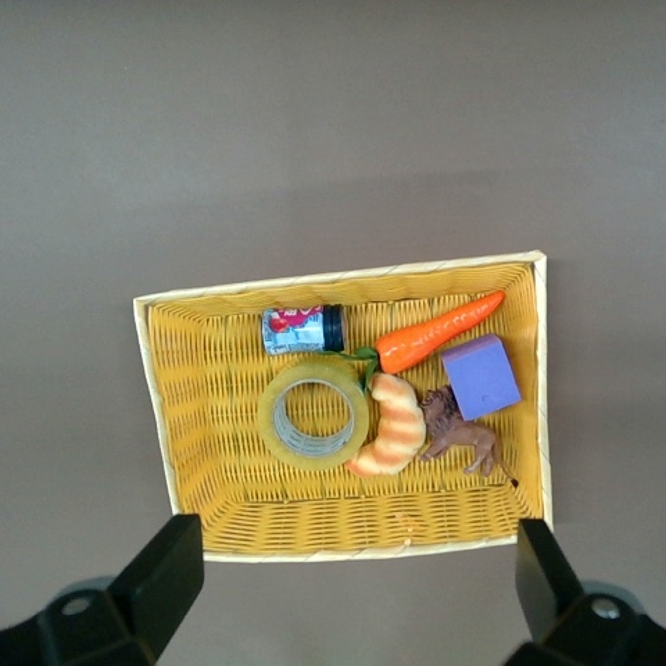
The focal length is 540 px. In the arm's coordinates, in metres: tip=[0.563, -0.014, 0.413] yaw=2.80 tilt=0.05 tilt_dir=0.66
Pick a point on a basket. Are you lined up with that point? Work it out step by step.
Basket: pixel (343, 545)
Where the gripper would land: (395, 336)
Error right in the picture ≈ -0.057 m
Error up in the picture ≈ -0.216 m
Picture right, in the arm's axes = (cos(yaw), sin(yaw)) = (cos(2.80), sin(2.80)) = (-0.942, 0.335)
Picture up, in the arm's axes = (-sin(yaw), cos(yaw)) = (-0.335, -0.942)
Move = error right × picture right + error up × picture up = -0.057 × (-0.942, 0.335) + (-0.216) × (-0.335, -0.942) = (0.126, 0.184) m
New position = tip + move = (0.563, -0.014) + (0.126, 0.184) = (0.689, 0.170) m
Length of the move = √(0.126² + 0.184²) = 0.223 m
Lined up (within 0.02 m)? 0.223 ≥ 0.02, so no
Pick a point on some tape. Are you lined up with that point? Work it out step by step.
Tape: pixel (315, 414)
Where the gripper would land: (395, 336)
Error right in the picture ≈ -0.090 m
Error up in the picture ≈ -0.091 m
Picture right, in the arm's axes = (cos(yaw), sin(yaw)) = (cos(2.80), sin(2.80)) = (-0.942, 0.335)
Picture up, in the arm's axes = (-sin(yaw), cos(yaw)) = (-0.335, -0.942)
Move = error right × picture right + error up × picture up = -0.090 × (-0.942, 0.335) + (-0.091) × (-0.335, -0.942) = (0.115, 0.056) m
New position = tip + move = (0.563, -0.014) + (0.115, 0.056) = (0.678, 0.042) m
Length of the move = √(0.115² + 0.056²) = 0.128 m
Lined up (within 0.02 m)? 0.128 ≥ 0.02, so no
